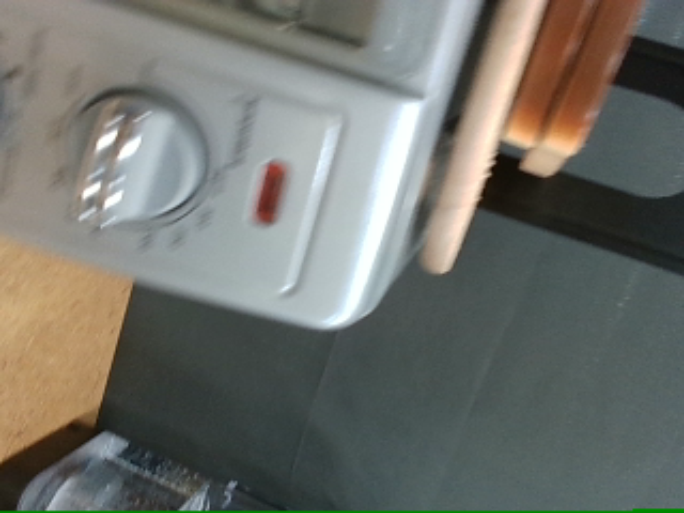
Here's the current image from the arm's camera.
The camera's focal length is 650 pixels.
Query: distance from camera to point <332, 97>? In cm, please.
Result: Roughly 18.5 cm
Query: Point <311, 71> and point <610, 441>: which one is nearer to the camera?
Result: Point <311, 71>
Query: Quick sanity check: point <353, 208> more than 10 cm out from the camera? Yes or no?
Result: Yes
